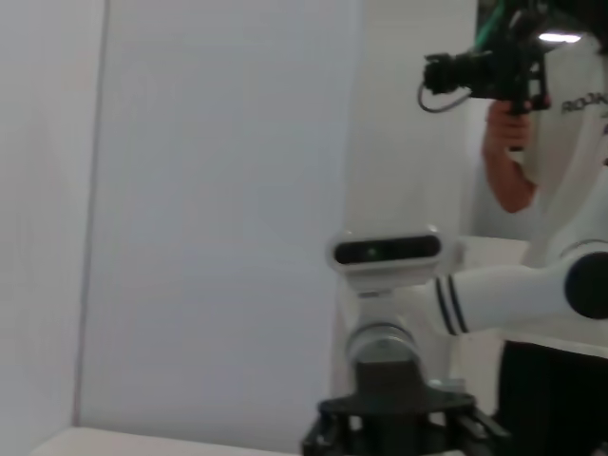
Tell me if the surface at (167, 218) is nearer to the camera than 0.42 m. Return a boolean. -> False
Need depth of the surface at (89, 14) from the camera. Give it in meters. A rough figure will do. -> Around 0.85 m.
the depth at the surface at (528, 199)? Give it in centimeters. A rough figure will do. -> Close to 108 cm.
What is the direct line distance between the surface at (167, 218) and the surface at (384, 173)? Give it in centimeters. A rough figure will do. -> Looks like 91 cm.
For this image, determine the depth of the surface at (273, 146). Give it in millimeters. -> Maybe 897 mm.
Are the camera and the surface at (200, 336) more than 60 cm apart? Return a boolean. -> True
